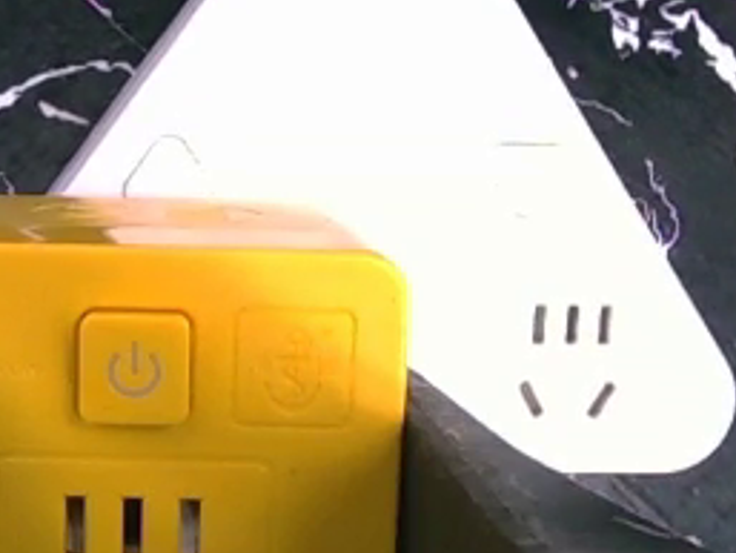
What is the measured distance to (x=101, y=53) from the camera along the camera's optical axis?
0.230m

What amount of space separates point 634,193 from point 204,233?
5.95 inches

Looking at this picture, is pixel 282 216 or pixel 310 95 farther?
pixel 310 95

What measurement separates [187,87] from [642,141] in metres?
0.114

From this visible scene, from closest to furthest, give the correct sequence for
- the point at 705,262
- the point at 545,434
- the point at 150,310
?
the point at 150,310
the point at 545,434
the point at 705,262

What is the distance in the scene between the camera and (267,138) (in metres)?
0.196

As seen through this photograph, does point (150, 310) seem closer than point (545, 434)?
Yes

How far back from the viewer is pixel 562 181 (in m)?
0.213

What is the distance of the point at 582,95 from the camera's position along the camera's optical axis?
0.257 metres

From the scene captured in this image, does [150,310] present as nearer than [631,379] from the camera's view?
Yes

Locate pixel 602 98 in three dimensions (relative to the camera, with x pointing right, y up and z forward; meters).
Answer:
(0.050, 0.039, 0.258)

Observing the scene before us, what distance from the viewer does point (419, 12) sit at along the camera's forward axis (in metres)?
0.202

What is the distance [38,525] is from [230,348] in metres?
0.028

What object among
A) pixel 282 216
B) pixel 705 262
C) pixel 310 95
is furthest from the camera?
pixel 705 262

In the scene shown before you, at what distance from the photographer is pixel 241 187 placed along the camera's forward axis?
198 mm

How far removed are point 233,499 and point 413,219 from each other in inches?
3.69

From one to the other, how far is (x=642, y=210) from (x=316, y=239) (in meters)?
0.147

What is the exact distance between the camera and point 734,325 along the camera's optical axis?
0.863ft

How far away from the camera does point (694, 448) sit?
0.225 meters

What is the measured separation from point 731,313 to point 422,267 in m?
0.090

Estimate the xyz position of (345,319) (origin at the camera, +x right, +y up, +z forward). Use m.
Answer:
(-0.003, -0.005, 0.121)

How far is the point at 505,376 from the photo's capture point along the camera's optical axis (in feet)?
0.704

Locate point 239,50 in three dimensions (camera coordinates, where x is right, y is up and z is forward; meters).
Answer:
(-0.023, 0.039, 0.192)
